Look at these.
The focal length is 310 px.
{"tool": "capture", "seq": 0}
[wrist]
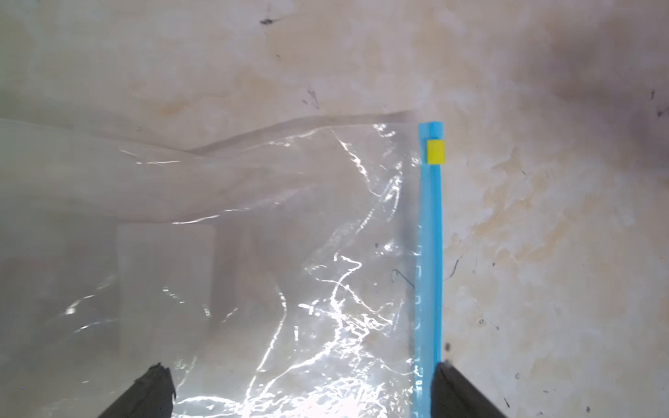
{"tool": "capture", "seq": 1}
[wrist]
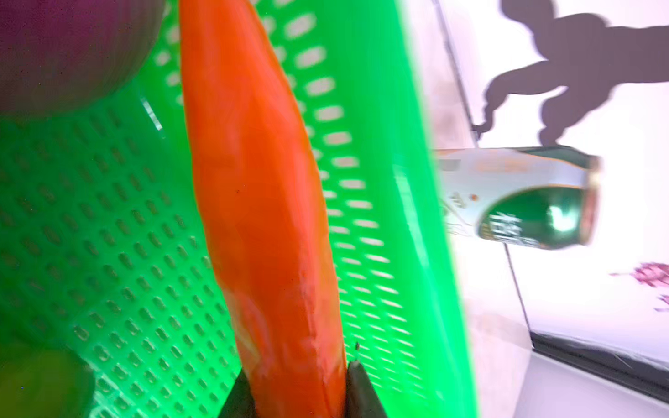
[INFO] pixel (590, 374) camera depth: 67.7 centimeters
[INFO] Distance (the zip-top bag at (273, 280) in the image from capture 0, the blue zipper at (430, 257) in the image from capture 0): 10.3 centimeters
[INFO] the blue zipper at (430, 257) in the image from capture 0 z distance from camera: 20.9 centimeters
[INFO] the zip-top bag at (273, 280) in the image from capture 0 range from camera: 18.1 centimeters
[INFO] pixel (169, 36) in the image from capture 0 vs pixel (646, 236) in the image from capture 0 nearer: pixel (169, 36) in the image from capture 0
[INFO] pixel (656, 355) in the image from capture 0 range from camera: 24.4 centimeters
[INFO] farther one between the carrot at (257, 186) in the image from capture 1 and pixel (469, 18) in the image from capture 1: pixel (469, 18) in the image from capture 1
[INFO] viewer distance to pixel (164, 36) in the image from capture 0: 18.5 centimeters
